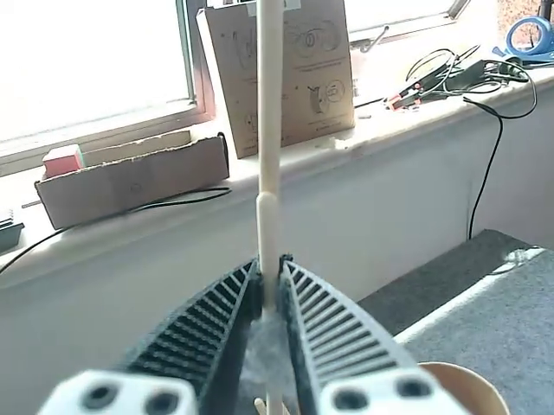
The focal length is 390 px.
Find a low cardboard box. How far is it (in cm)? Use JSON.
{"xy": [131, 177], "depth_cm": 38.5}
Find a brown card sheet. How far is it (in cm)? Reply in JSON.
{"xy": [294, 78], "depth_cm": 49.9}
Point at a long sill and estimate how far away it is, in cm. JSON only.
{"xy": [415, 107], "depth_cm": 61.3}
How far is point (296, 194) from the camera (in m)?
0.512
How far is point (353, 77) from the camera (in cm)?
89.2
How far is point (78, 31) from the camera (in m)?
0.632
